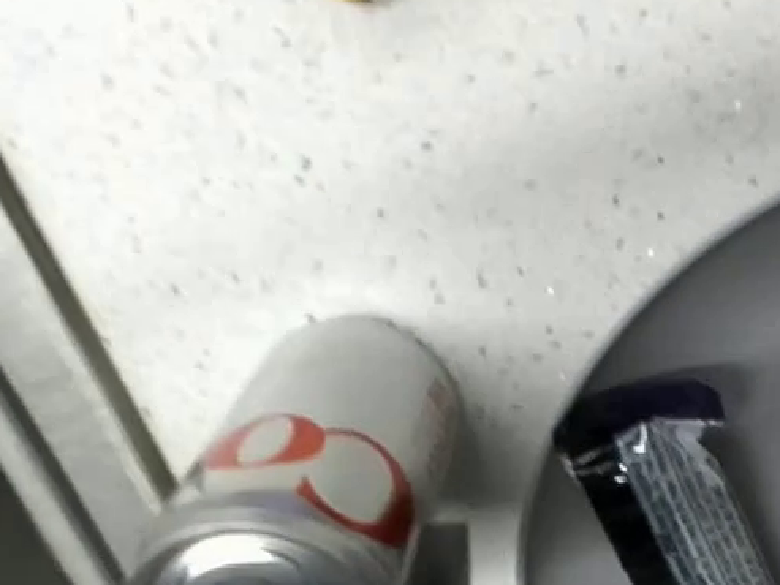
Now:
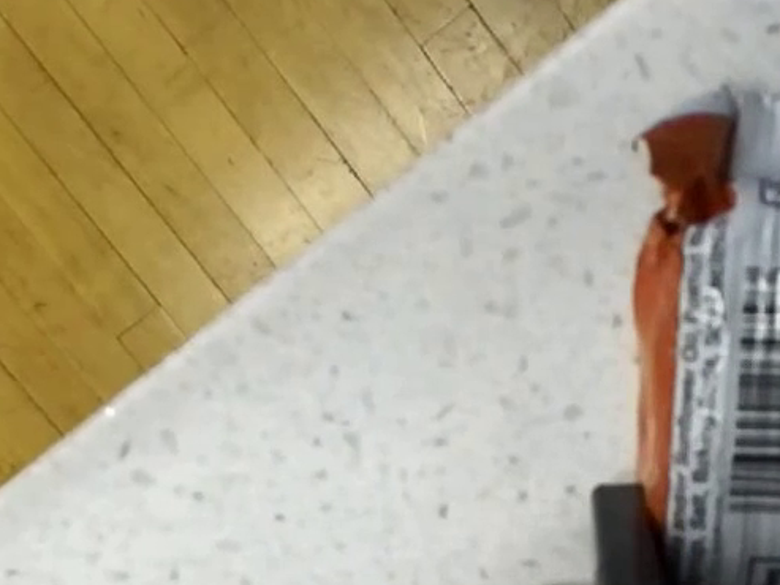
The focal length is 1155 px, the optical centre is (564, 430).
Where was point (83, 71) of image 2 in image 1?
out of view
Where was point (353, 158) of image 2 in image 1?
out of view
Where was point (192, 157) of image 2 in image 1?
out of view
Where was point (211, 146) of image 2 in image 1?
out of view
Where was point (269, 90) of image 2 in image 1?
out of view
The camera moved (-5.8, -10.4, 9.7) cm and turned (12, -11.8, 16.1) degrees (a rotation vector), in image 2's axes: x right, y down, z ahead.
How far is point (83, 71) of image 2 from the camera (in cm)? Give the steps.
Match in image 1: out of view, so can't triangulate
Estimated depth ≈ 105.6 cm
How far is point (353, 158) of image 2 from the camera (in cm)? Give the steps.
Match in image 1: out of view, so can't triangulate
Estimated depth ≈ 105.3 cm
